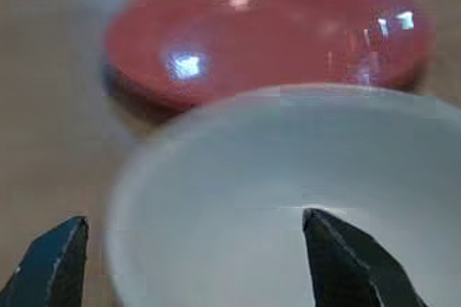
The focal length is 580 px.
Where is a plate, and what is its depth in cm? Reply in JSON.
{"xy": [219, 34], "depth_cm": 39.5}
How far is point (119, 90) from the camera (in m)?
0.358
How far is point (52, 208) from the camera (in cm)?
27.5
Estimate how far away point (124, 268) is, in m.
0.182
